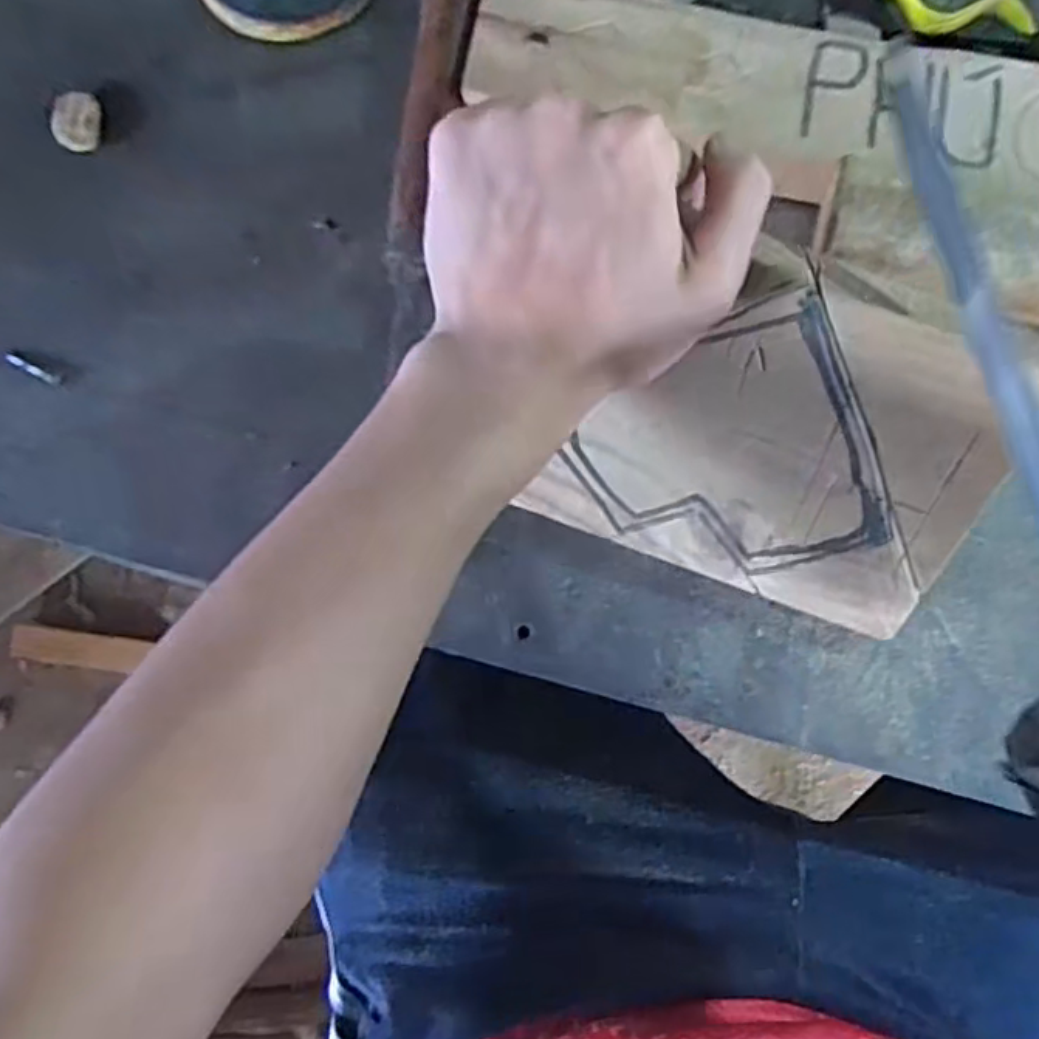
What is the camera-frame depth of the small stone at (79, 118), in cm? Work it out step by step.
Opposite edges: (75, 90), (75, 154)
Actual size parallel to the image plane ≈ 3.1 cm
Apparent size = 154 - 90 = 64 px
Focal length ≈ 870 px
Distance from the camera = focal length * actual size / apparent size = 870 * 3.1 / 64 = 42.1 cm
